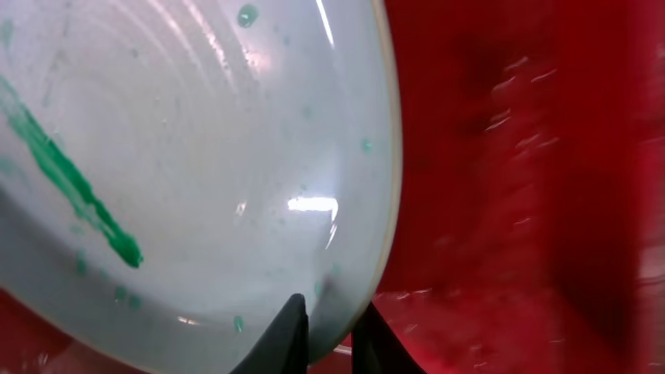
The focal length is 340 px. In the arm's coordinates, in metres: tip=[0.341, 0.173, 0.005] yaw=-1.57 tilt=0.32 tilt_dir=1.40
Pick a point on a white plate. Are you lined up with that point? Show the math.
White plate: at (202, 152)
Going straight down, the gripper lands at: (328, 309)
Offset right in the picture ≈ -0.038 m
Offset up in the picture ≈ 0.042 m
Picture right, in the arm's axes = (cos(yaw), sin(yaw)) = (cos(-1.57), sin(-1.57)) = (0.001, -1.000)
Picture up, in the arm's axes = (-sin(yaw), cos(yaw)) = (1.000, 0.001)
Move = offset right · picture right + offset up · picture up = -0.038 · (0.001, -1.000) + 0.042 · (1.000, 0.001) = (0.042, 0.038) m
Goal = tip + move = (0.341, 0.173) + (0.042, 0.038) = (0.383, 0.211) m
Length of the move = √(0.042² + 0.038²) = 0.057 m
Lined up (within 0.02 m)? 0.057 ≥ 0.02, so no
